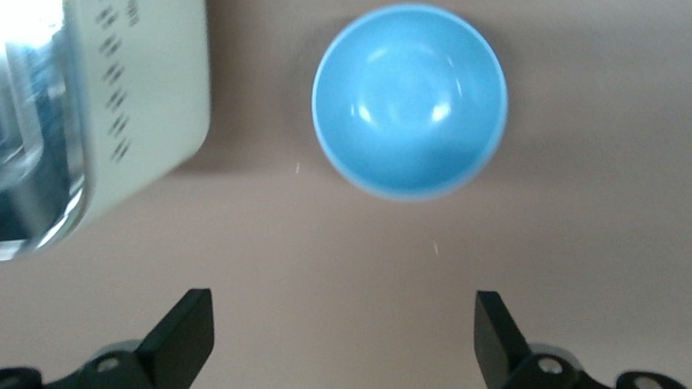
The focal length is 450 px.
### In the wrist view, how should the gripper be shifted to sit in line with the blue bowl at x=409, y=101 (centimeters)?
Right 4.0 centimeters, up 8.2 centimeters.

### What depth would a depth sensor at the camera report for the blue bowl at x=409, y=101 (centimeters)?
34.6 centimeters.

